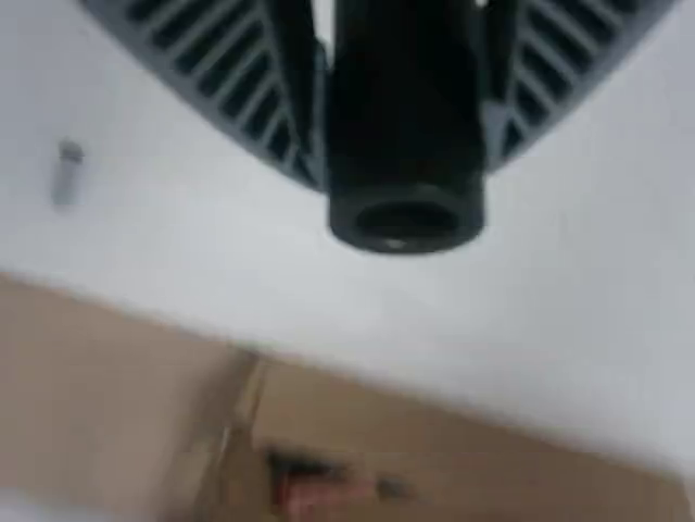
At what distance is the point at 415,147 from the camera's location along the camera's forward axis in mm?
75

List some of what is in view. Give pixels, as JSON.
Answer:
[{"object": "black sleeve", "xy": [405, 97]}]
